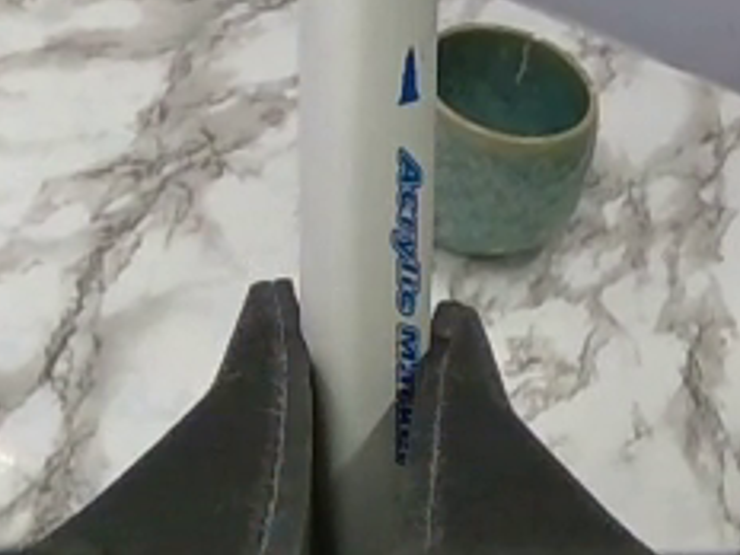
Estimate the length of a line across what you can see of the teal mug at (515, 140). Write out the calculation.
Actual span ≈ 11.5 cm
Opposite edges: (512, 254), (518, 34)
Span in pixels = √((518 − 512)² + (254 − 34)²) = 220 px
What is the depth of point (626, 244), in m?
0.674
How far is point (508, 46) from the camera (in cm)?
64.8
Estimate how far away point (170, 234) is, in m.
0.608
